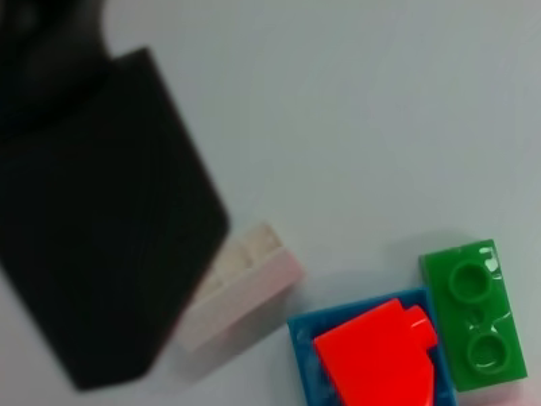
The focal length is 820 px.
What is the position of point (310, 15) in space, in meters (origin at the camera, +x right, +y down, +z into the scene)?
(0.009, -0.044, 0.196)

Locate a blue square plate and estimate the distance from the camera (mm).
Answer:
(312, 383), 179 mm

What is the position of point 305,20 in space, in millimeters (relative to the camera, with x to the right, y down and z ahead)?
(8, -42, 196)

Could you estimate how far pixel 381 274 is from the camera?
0.625ft

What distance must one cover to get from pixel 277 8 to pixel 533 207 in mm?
75

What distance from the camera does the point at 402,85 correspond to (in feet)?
0.635

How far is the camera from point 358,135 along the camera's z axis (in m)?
0.193

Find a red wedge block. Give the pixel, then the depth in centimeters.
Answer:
(385,386), 16.3 centimeters

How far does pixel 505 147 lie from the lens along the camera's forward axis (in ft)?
0.629

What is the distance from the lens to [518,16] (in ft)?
0.636

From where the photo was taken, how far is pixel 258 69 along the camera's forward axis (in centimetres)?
19.5

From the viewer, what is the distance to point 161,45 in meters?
0.196

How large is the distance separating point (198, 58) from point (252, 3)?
18 mm

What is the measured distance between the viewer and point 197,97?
0.195m

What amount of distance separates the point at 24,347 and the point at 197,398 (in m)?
0.043

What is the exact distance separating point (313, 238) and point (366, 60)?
43 millimetres
